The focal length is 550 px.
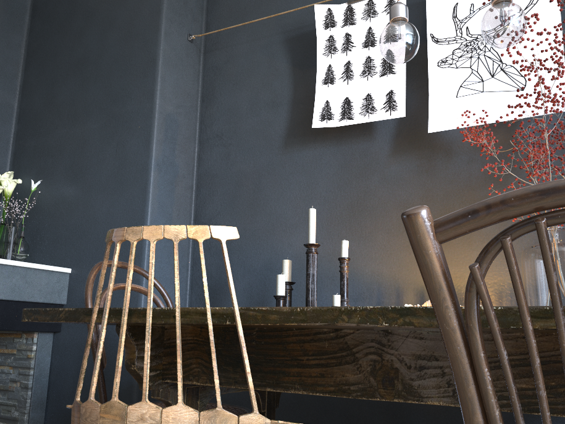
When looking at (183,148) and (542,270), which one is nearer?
(542,270)

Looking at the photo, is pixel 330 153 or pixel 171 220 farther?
pixel 171 220

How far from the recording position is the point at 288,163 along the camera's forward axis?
2.46 m

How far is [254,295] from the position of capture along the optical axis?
2.41m

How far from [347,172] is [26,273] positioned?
4.89 feet

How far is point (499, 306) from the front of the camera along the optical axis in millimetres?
727

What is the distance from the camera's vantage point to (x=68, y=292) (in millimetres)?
2594

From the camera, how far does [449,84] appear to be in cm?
205

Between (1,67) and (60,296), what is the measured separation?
56.0 inches

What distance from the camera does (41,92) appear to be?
3043 mm

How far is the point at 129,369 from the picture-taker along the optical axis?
1.25 m

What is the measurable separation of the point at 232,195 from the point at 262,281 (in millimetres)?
450

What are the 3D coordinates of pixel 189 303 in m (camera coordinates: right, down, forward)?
(-0.44, 0.44, 2.59)

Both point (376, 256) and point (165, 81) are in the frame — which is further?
point (165, 81)

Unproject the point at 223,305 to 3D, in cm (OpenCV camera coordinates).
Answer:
(-27, 42, 249)

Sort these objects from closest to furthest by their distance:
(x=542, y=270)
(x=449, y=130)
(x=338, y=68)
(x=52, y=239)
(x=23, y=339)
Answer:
(x=542, y=270), (x=449, y=130), (x=338, y=68), (x=23, y=339), (x=52, y=239)

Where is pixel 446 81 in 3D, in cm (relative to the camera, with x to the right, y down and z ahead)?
(61, -49, 206)

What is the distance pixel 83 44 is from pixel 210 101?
0.79m

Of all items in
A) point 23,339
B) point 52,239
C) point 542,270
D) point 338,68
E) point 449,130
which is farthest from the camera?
point 52,239

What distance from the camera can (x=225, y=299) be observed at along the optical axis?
97.9 inches

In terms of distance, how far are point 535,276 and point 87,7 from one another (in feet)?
8.56

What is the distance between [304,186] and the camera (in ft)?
7.86

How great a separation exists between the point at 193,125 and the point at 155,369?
1685 mm
